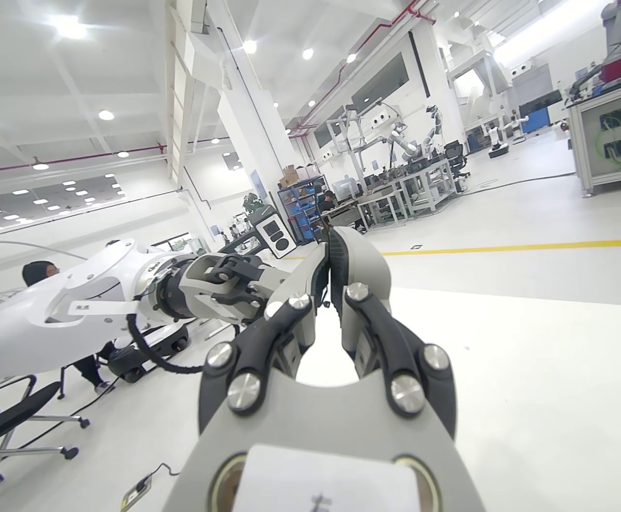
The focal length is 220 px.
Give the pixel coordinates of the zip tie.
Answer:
[319,216]

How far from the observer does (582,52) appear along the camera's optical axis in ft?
14.976

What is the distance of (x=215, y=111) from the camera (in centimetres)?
590.3

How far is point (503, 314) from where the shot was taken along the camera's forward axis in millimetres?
438

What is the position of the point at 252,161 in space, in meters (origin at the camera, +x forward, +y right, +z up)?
(4.561, -1.636, 1.656)

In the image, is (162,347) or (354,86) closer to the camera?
(162,347)

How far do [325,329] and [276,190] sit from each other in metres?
4.428

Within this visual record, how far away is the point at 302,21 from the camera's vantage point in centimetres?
493.4

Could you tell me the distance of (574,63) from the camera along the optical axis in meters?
4.745

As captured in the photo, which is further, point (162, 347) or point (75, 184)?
point (75, 184)

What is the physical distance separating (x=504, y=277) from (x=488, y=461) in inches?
71.36

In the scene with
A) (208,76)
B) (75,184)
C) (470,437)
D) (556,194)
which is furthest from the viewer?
(75,184)

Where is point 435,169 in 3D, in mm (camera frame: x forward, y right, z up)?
(4275, 2107, 1389)

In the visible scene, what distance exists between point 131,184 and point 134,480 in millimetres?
7417

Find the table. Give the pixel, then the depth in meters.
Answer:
(509,339), 0.387 meters

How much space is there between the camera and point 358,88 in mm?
6827

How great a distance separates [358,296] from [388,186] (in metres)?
4.536

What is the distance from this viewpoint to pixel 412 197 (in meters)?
4.243

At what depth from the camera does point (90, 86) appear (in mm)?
4480
